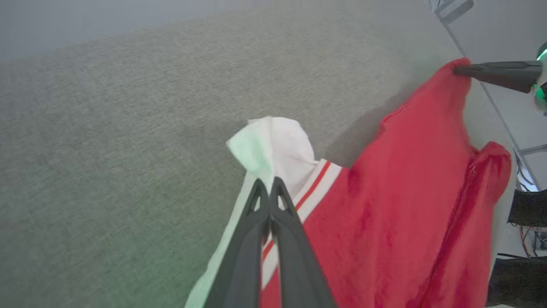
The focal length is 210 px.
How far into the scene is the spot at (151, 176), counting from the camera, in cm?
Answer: 14.9cm.
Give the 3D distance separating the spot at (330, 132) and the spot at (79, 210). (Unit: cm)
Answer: 21.4cm.
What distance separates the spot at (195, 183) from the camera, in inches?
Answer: 6.2in.
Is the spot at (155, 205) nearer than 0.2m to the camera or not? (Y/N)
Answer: Y.
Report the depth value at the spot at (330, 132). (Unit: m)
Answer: 0.224m.
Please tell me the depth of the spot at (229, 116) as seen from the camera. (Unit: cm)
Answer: 18.7cm.
